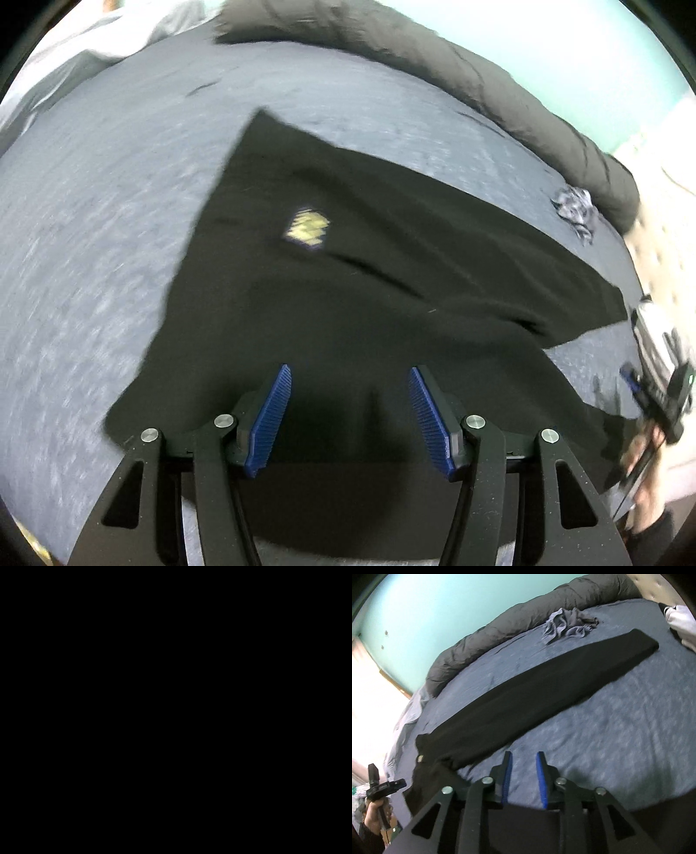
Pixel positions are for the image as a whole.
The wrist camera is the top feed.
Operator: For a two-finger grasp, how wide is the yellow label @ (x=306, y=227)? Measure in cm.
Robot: Approximately 3.0 centimetres
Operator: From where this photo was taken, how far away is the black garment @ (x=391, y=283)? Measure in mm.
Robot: Approximately 218 millimetres
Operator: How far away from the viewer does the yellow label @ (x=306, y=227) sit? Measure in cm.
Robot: Approximately 20.3 centimetres
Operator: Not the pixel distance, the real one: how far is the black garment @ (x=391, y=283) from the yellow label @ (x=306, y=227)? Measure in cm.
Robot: Approximately 8.2 centimetres
